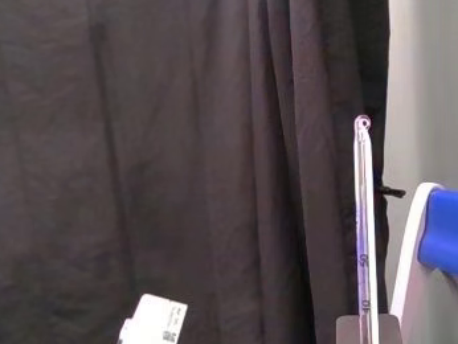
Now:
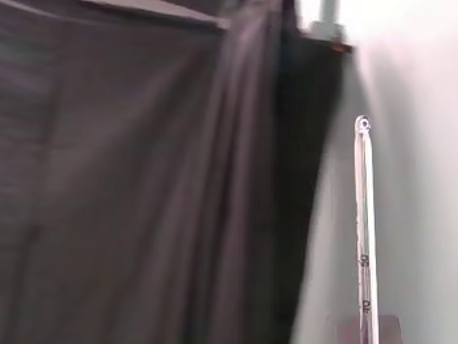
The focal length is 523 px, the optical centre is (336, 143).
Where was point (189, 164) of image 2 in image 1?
out of view
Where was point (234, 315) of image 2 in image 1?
[317, 71]
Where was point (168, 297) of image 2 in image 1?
[248, 73]
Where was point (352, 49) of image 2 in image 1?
out of view
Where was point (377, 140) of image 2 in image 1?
out of view
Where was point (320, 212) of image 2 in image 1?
out of view
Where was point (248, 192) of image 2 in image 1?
out of view
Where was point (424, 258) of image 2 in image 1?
out of view
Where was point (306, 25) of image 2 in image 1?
out of view
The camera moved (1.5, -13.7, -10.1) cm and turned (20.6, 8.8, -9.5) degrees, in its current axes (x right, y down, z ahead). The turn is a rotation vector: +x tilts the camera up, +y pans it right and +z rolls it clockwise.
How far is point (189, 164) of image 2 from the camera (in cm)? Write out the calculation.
Same point in image 1: out of view, so can't triangulate
Depth by eye ≈ 125.1 cm
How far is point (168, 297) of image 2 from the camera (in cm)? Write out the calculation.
Same point in image 1: (248, 73)
Lens distortion: small
With the camera's turn undone = (248, 73) rotated by (-20.6, -8.8, 9.5) degrees = (158, 242)
Disparity in y = 242 − 297 = -55 px
Pixels from centre = 242 − 143 = 99 px
Depth = (focal length × move down − pixels from centre × move ahead) / disparity = (523 × (-13.7) − 99 × (-10.1)) / (-55) = (-7165.1 − (-999.9)) / (-55) = -6165.2 / (-55) = 112.1 cm
